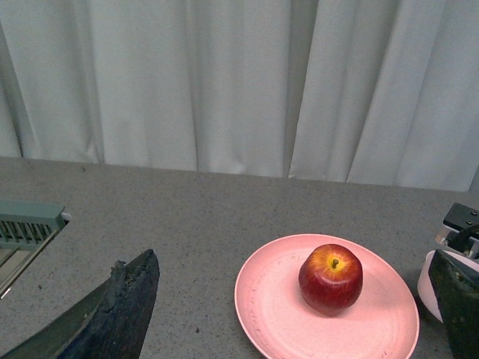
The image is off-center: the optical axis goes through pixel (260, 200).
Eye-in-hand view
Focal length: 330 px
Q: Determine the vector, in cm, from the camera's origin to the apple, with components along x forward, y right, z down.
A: 38.4, 8.3, 8.5
